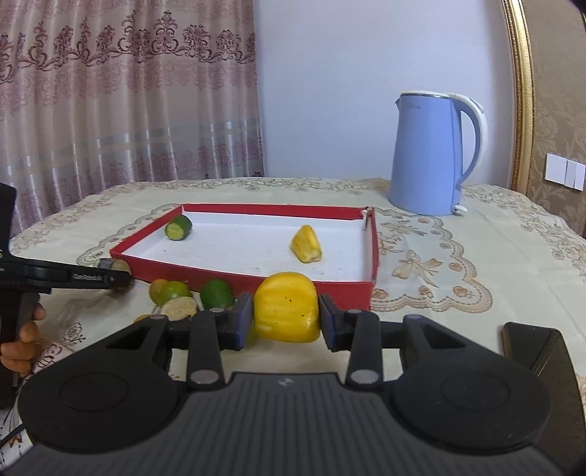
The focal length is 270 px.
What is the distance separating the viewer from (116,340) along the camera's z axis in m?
0.066

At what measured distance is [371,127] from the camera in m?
1.109

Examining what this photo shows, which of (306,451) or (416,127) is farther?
(416,127)

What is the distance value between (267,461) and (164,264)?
0.883ft

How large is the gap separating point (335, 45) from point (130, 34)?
905 millimetres

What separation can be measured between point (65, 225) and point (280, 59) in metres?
1.238

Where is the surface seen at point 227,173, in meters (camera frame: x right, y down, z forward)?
(-0.304, -0.310, 1.406)

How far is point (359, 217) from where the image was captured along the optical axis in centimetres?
39.2

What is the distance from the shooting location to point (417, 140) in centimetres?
43.6

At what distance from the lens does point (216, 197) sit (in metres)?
0.602

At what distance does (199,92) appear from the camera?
112.6 centimetres

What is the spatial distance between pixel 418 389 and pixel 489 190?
79.2 cm

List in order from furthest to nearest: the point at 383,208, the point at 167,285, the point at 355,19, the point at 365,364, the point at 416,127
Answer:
1. the point at 355,19
2. the point at 383,208
3. the point at 416,127
4. the point at 167,285
5. the point at 365,364

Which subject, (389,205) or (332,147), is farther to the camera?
(332,147)

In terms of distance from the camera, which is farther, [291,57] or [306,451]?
[291,57]

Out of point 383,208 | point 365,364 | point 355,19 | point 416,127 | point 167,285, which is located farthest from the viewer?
point 355,19

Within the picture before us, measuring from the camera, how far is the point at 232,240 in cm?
38.9

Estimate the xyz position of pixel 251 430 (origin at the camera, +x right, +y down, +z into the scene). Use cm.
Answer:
(-0.6, 3.7, 4.1)

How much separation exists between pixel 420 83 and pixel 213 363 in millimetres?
1179

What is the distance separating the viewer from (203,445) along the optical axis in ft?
0.117

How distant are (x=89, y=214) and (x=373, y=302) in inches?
26.35

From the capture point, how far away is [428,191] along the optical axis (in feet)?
1.474

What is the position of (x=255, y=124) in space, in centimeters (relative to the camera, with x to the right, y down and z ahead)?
(-16.3, -59.2, 142.3)
